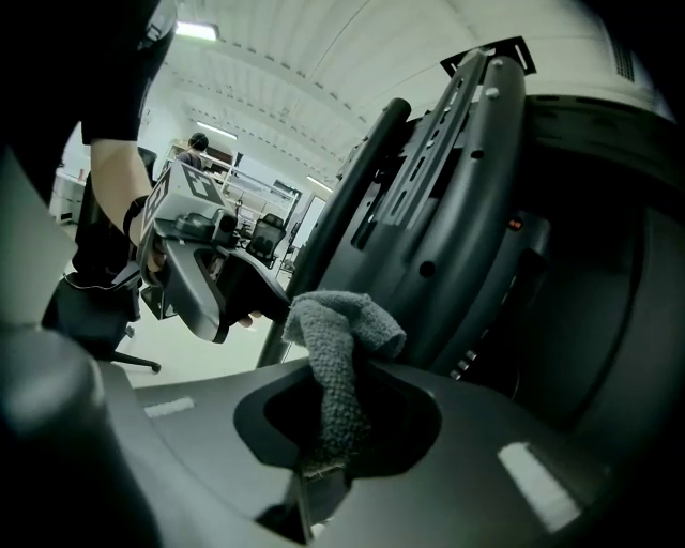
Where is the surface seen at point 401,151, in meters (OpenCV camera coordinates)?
(0.103, -0.213, 0.233)

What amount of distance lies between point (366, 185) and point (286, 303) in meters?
0.228

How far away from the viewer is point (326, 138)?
8.450 feet

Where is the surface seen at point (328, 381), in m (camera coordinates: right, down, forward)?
(-0.008, 0.057, 0.076)

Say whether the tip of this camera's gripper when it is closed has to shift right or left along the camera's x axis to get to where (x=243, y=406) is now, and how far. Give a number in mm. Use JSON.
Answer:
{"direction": "left", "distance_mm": 29}

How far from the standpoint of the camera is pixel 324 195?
4851mm

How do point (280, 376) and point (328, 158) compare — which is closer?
point (280, 376)

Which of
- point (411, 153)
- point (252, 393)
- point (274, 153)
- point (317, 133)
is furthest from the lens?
point (274, 153)

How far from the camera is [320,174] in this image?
454.3 centimetres

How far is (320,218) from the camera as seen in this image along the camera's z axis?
0.265m

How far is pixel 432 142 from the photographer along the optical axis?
172 mm

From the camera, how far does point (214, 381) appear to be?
52 mm

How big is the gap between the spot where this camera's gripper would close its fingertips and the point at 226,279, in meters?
0.136

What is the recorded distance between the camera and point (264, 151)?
370.9cm

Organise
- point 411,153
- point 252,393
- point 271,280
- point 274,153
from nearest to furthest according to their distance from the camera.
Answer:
point 252,393 → point 271,280 → point 411,153 → point 274,153

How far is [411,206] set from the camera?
0.176 meters

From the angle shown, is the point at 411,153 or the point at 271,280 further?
the point at 411,153

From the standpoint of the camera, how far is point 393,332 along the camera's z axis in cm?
9.4

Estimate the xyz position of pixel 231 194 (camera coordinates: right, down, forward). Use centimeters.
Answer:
(-316.1, -226.9, 379.4)

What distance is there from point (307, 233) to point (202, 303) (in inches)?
105.73

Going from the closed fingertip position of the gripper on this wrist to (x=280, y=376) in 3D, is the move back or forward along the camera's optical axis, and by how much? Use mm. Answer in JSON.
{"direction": "back", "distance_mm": 37}

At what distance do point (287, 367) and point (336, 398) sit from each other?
3.2 cm

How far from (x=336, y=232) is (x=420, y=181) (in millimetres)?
147

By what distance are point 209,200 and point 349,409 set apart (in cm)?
22.2

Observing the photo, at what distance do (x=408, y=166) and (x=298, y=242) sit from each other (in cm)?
257.7

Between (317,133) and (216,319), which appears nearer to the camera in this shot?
(216,319)

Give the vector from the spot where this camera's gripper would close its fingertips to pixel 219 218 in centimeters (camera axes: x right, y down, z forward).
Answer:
(-12.3, -11.1, 3.6)
